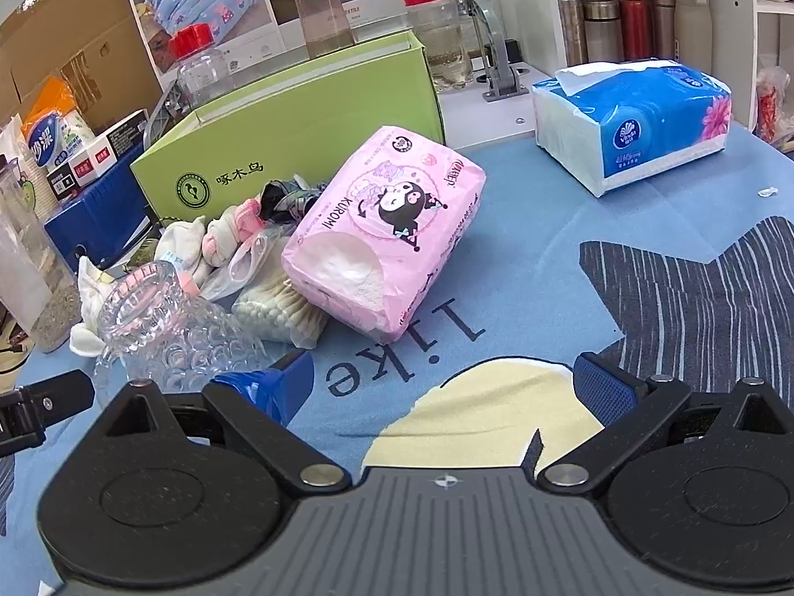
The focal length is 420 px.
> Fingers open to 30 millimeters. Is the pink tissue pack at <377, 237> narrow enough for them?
No
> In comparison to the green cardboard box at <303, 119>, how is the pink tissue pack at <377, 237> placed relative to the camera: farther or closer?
Closer
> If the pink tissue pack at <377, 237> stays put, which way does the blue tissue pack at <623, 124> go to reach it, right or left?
Left
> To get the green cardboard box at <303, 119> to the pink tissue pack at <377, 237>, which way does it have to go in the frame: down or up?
Down
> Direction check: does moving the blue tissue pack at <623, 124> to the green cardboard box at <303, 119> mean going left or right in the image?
Left
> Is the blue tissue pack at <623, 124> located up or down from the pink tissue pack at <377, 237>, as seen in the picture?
Up
